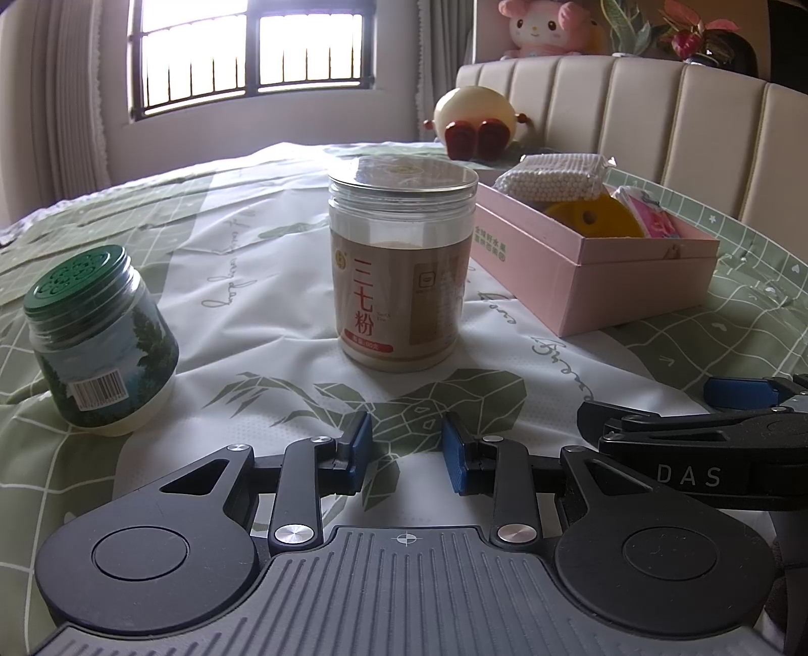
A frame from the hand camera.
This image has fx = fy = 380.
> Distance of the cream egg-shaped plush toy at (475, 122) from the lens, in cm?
82.2 cm
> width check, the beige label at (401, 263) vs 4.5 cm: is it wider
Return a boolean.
True
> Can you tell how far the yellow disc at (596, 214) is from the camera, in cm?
26.4 cm
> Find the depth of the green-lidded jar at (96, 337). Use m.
0.120 m
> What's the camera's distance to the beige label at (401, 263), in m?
0.154 m
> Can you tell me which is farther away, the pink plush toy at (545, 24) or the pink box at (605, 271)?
The pink plush toy
